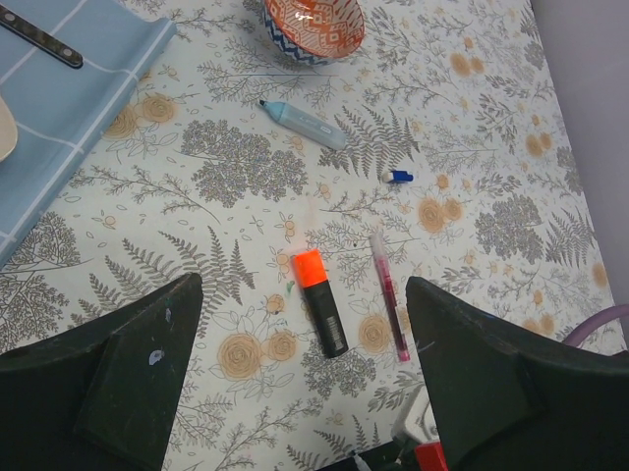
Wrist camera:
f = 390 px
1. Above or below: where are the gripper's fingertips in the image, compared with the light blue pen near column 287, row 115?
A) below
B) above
A) below
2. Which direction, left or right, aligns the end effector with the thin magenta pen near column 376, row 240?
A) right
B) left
A) right
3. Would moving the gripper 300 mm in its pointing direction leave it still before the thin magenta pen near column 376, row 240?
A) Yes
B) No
B) No
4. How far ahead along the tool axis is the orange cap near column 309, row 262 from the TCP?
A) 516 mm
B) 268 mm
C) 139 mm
C) 139 mm
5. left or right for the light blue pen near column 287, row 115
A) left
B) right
A) left
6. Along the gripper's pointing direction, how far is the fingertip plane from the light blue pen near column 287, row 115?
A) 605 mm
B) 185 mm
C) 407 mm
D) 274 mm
D) 274 mm
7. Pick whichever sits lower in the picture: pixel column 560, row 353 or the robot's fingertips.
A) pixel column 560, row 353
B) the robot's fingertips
A) pixel column 560, row 353
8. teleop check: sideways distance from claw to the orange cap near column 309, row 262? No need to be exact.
3 mm right.
